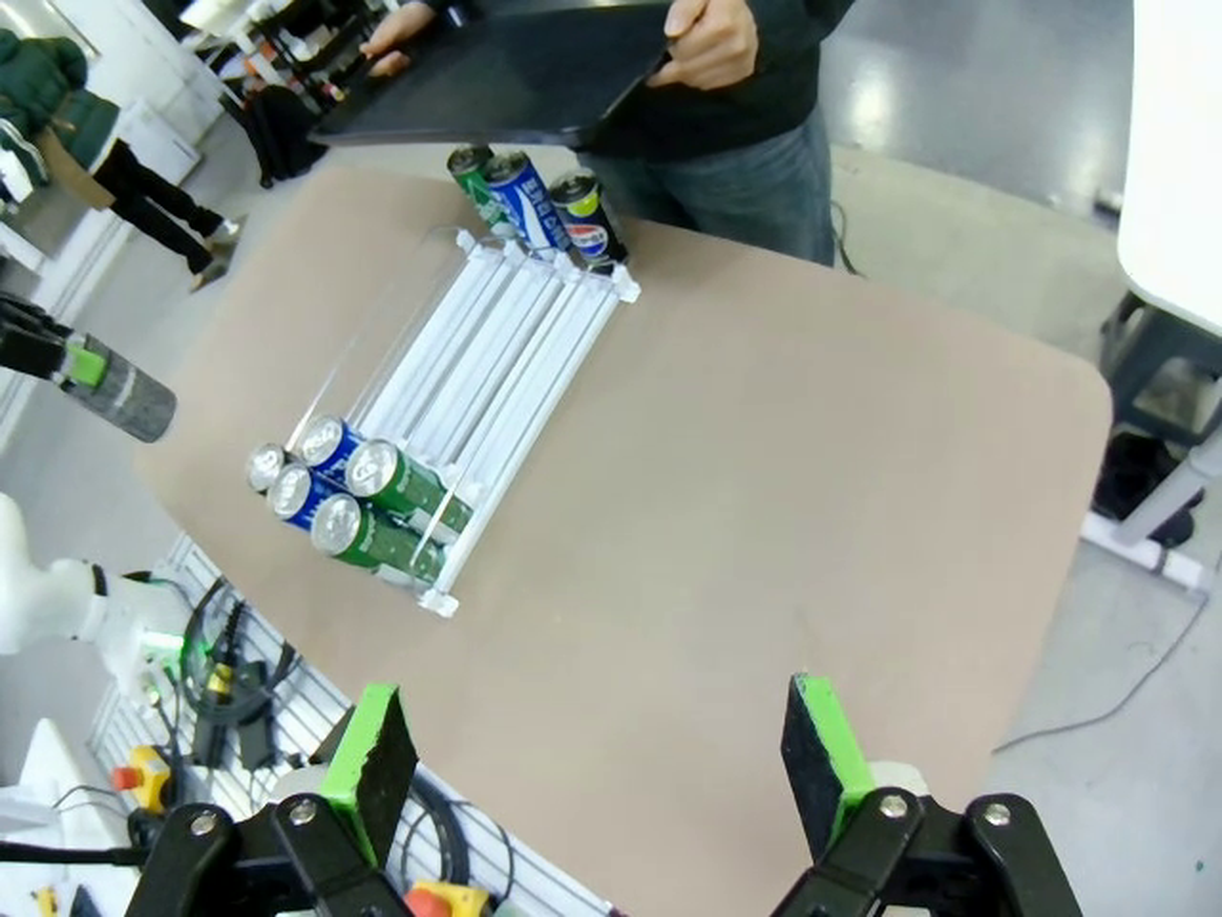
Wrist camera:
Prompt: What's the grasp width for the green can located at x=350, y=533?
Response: about 1.7 in

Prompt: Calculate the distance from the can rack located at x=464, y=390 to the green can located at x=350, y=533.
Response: about 9.4 in

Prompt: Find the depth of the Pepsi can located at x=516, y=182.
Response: about 25.6 in

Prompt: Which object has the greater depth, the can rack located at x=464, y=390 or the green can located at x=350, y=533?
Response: the can rack

